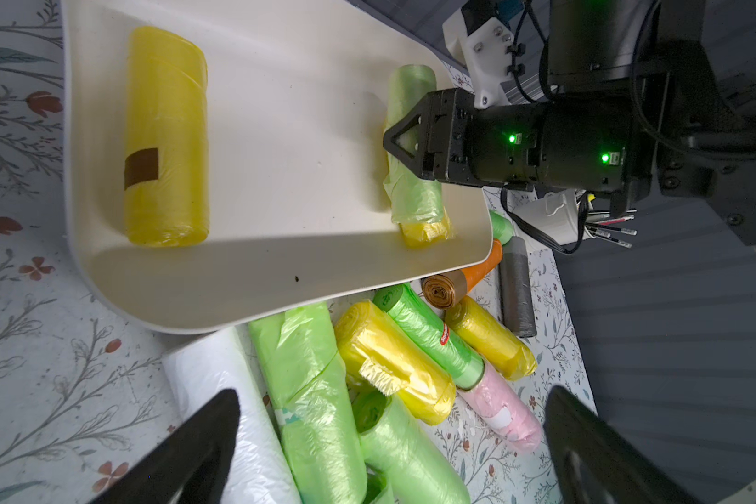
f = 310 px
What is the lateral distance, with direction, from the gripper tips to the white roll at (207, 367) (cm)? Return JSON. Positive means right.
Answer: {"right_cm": -10.3}
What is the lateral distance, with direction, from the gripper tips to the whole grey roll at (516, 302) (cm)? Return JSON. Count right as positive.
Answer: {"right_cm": 19.2}
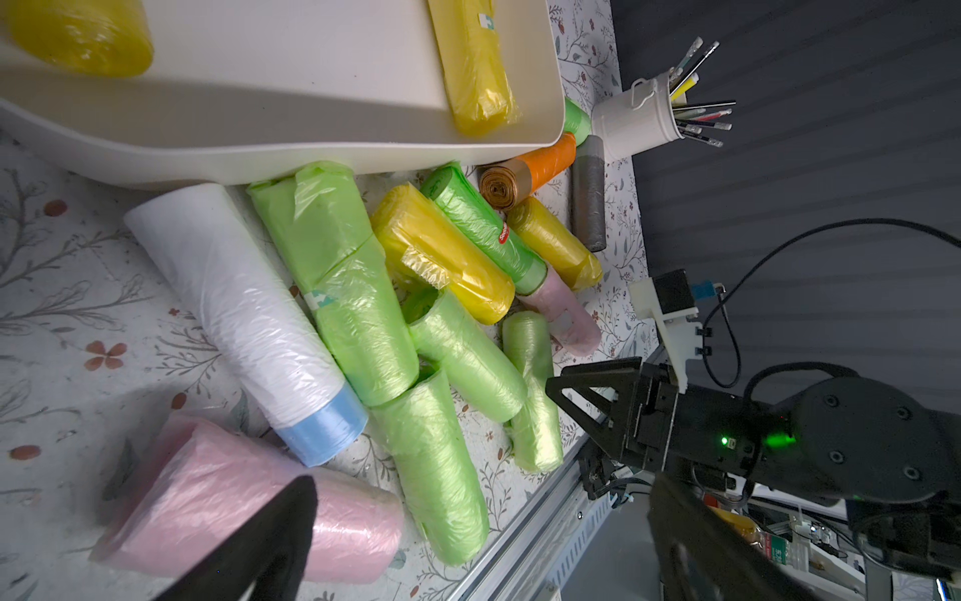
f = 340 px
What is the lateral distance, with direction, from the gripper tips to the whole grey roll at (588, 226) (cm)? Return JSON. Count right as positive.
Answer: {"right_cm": 14.5}
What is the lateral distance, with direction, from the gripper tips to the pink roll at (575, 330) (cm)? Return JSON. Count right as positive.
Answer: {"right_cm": 11.0}
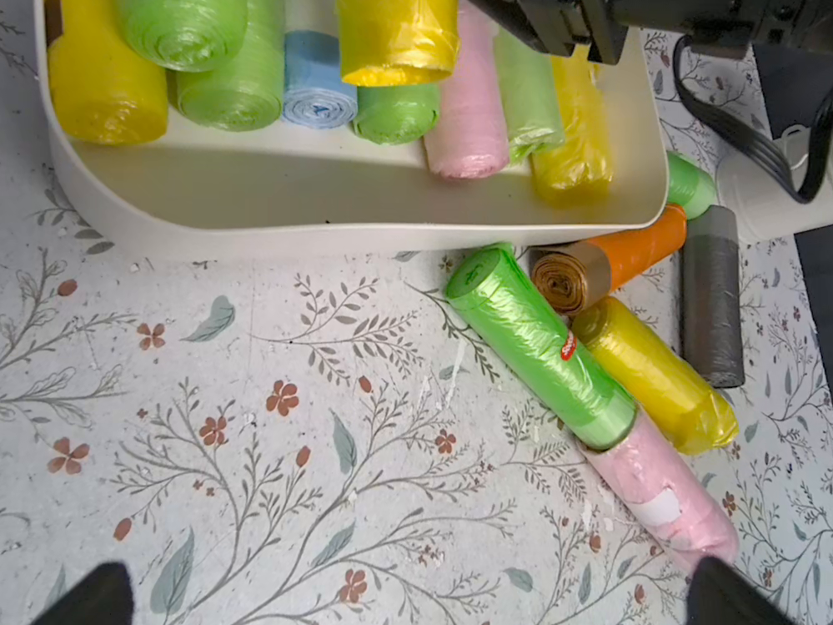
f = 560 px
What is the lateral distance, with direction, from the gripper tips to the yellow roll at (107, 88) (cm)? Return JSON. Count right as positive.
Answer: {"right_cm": -11.7}
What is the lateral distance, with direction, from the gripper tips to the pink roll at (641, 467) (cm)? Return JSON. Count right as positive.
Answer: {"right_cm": 15.1}
